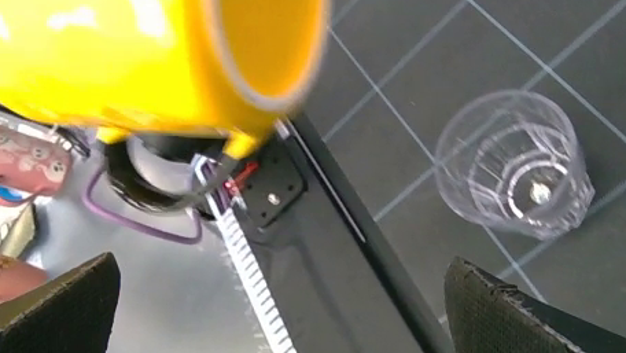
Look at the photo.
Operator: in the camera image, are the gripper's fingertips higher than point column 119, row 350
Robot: yes
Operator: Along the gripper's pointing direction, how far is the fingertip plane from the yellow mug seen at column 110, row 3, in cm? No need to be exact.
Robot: 3
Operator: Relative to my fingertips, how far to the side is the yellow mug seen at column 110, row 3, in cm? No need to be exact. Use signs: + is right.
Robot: -4
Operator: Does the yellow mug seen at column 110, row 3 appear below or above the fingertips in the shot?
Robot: above
